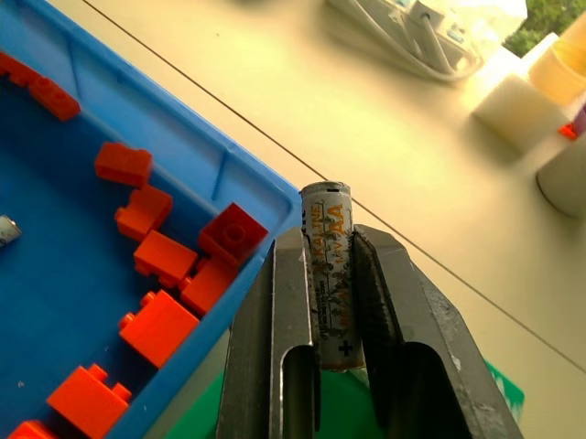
Give the pixel coordinates of a battery. x=328, y=275
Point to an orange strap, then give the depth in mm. No orange strap in view
